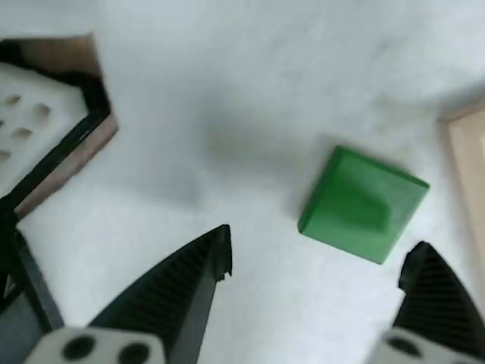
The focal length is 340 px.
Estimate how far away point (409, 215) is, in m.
0.125
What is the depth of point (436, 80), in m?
0.114
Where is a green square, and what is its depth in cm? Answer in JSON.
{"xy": [362, 204], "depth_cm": 12.3}
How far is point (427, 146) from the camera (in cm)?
12.2
